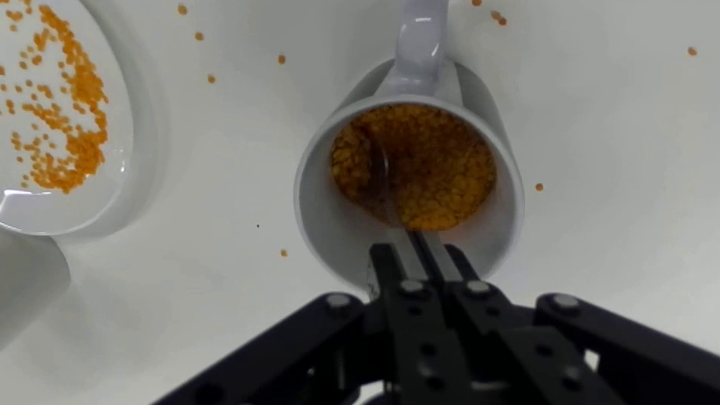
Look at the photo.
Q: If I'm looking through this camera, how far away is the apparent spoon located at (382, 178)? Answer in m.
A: About 0.274 metres.
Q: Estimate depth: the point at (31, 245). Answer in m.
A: About 0.373 metres.
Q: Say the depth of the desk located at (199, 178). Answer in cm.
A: About 33.6 centimetres.
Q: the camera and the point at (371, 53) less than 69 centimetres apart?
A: Yes.
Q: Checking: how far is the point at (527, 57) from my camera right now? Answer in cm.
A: About 27.6 centimetres.
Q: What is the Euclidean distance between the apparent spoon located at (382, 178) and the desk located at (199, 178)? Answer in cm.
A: About 12.7 centimetres.
